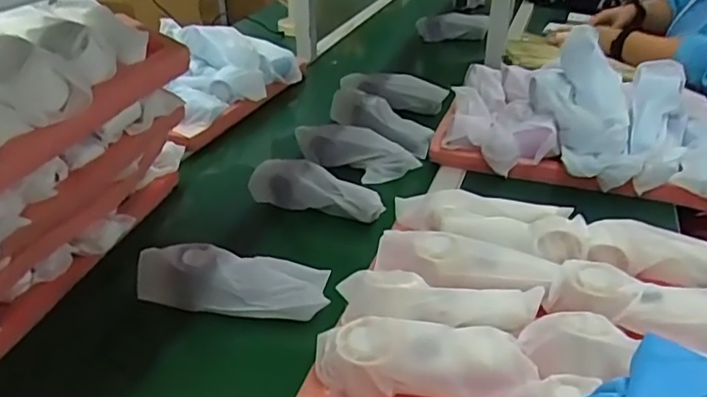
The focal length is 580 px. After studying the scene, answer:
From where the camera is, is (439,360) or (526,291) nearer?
(439,360)

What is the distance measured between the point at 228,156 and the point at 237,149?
0.073ft

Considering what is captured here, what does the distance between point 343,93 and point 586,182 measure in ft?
1.417

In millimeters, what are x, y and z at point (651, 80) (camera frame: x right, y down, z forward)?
(458, -182, 890)

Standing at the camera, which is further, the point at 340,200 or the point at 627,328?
the point at 340,200

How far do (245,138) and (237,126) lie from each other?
0.030 metres

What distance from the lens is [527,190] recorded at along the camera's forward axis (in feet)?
2.968

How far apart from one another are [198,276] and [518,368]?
1.092 feet

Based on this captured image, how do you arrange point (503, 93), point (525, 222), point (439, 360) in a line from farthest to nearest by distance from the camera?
1. point (503, 93)
2. point (525, 222)
3. point (439, 360)

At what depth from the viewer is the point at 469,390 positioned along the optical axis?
0.493m

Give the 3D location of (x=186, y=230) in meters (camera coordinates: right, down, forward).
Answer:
(-0.250, 0.049, 0.866)

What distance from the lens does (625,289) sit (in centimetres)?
56.2

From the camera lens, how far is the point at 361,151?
905 mm

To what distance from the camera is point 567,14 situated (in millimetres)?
1814

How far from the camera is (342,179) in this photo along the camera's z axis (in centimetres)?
78.9

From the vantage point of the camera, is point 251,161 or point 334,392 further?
point 251,161

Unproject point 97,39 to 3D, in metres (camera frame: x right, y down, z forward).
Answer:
(-0.258, -0.160, 0.583)

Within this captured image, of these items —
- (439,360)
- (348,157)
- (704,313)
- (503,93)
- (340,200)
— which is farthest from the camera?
(503,93)

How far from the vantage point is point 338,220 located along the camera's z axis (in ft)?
2.674

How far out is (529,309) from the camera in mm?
556

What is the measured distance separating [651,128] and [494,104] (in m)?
0.264

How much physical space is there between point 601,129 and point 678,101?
0.564 feet

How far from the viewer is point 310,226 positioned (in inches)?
33.02
